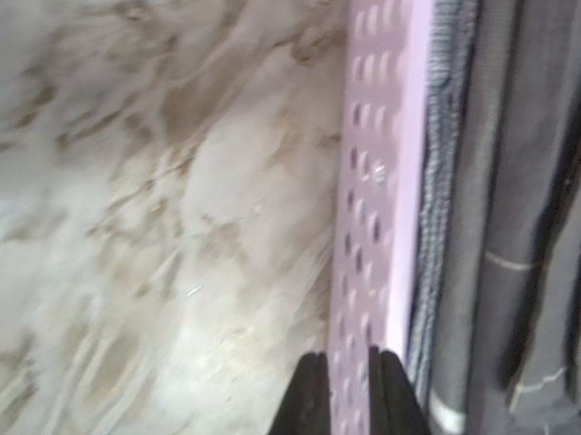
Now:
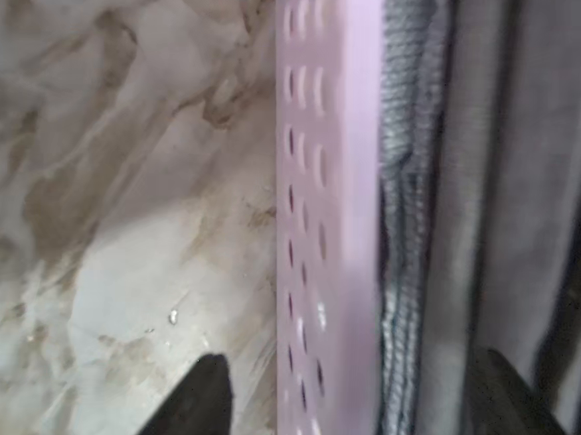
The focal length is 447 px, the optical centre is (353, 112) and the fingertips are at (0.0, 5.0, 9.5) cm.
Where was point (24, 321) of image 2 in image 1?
[153, 193]
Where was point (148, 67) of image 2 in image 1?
[255, 12]
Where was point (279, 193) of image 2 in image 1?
[346, 114]
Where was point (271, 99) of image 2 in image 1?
[344, 42]
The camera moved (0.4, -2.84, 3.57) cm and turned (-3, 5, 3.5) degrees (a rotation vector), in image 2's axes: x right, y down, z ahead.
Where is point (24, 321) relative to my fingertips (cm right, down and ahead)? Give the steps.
Match in image 1: (153, 193)
Lens distortion: small
Without the rotation = (153, 193) rotated by (3, -5, -3.5) degrees = (111, 186)
Parallax in y = 186 - 321 = -135 px
Pixels from centre = 186 - 112 = 74 px
Depth = (focal length × move down - pixels from centre × move ahead) / parallax = (447 × (-2.84) - 74 × 3.57) / (-135) = (-1269.48 - 264.18) / (-135) = -1533.66 / (-135) = 11.4 cm
Right of the camera ≈ -8.4 cm
Down from the camera ≈ 4.9 cm
From the fingertips = (right, down, depth) - fingertips = (-8.4, 4.9, 11.4) - (0.0, 5.0, 9.5) = (-8.4, -0.1, 1.9) cm
Between the fingers? no
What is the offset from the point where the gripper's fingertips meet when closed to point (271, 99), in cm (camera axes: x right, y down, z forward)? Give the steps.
Match in image 1: (344, 42)
Lens distortion: small, but non-square pixels can throw off triangulation
Depth ≈ 13.8 cm
Right of the camera = (x - centre x) × depth / focal length = (271 - 353) × 13.8 / 447 = -2.5 cm
Down from the camera = (y - centre y) × depth / focal length = (99 - 112) × 13.8 / 447 = -0.4 cm
From the fingertips = (right, down, depth) - fingertips = (-2.5, -0.4, 13.8) - (0.0, 5.0, 9.5) = (-2.5, -5.4, 4.3) cm
Between the fingers? no
